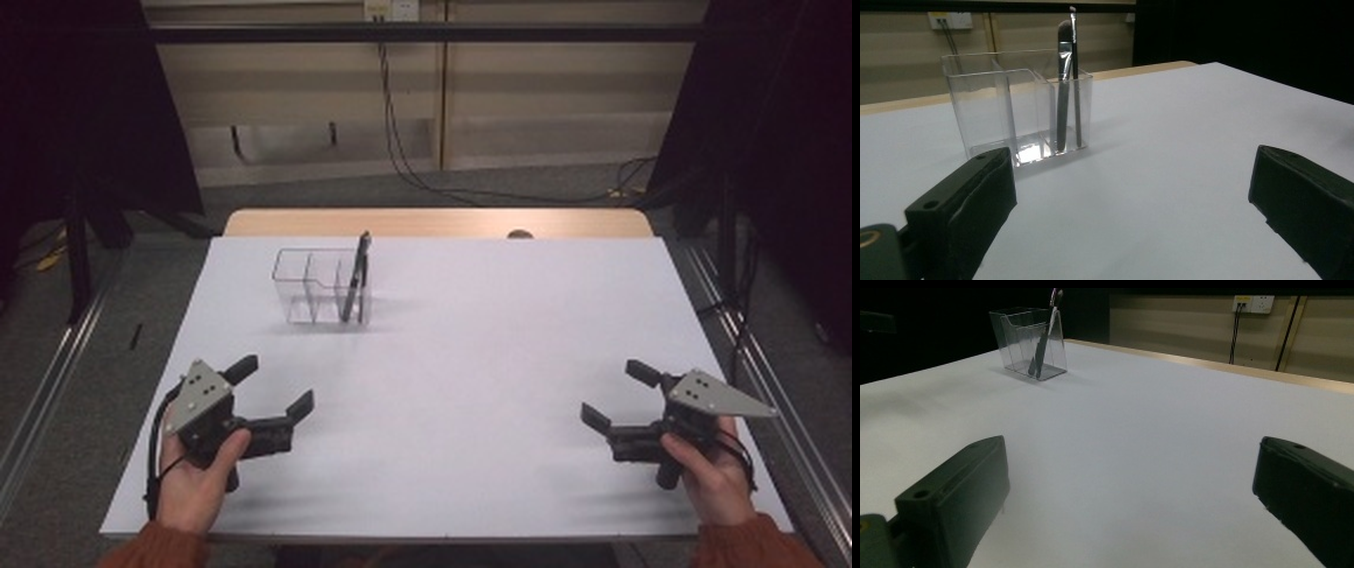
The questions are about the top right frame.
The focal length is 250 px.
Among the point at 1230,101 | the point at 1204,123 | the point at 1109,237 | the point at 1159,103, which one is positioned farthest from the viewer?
the point at 1230,101

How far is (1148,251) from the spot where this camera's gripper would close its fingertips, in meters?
0.11

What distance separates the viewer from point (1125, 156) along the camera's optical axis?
0.29 metres

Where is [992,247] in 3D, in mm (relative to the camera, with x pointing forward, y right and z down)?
(180, -82, 78)

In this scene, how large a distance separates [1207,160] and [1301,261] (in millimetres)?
129

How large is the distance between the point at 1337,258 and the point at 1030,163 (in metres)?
0.24

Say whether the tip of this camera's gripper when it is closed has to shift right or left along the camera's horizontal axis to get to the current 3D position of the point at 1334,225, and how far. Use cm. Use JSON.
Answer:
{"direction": "right", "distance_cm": 4.6}

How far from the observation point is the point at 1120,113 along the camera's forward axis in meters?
0.38

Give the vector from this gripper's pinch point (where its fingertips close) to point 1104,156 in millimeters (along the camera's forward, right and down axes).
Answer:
(174, -13, 12)

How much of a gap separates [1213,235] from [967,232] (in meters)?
0.20

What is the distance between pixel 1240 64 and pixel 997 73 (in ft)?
3.93

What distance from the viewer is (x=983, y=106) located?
208mm

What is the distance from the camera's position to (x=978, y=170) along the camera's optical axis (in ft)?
0.24

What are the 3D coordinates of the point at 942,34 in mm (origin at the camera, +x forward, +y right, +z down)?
(1168, -767, -491)

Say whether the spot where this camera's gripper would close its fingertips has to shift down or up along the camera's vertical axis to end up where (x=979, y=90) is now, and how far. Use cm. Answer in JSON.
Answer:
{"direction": "up", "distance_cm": 4.6}

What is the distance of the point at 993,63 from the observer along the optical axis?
0.24 metres

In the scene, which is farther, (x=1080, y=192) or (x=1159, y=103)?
(x=1159, y=103)

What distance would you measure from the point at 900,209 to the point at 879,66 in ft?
4.14

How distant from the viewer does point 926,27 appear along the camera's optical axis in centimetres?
112.2

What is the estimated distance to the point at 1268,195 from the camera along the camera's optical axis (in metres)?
0.08

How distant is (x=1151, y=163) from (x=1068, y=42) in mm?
160

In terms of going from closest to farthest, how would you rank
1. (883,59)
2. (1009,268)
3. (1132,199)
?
(1009,268) < (1132,199) < (883,59)

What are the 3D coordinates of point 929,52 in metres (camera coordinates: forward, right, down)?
(1.172, -0.829, -0.405)

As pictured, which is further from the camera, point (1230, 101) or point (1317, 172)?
point (1230, 101)

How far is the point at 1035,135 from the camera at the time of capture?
248 millimetres

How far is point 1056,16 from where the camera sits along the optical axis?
1.47m

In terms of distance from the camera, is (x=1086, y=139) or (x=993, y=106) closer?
(x=993, y=106)
